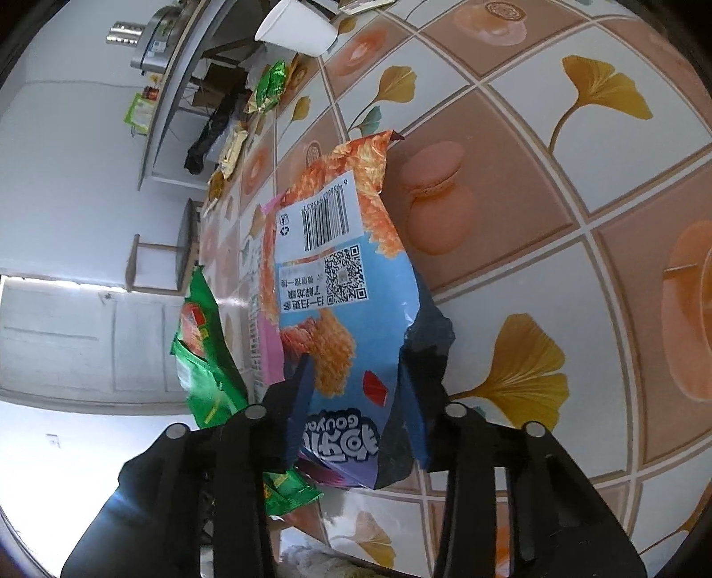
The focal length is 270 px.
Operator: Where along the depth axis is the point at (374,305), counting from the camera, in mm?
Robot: About 105 millimeters.
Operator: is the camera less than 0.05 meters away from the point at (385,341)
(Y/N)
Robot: N
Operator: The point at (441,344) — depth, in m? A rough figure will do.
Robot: Close to 0.11 meters.
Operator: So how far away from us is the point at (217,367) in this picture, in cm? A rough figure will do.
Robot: Maybe 20 centimeters.
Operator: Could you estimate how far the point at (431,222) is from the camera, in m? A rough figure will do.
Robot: Estimated at 0.12 meters.
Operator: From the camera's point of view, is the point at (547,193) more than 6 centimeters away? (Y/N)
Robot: Y
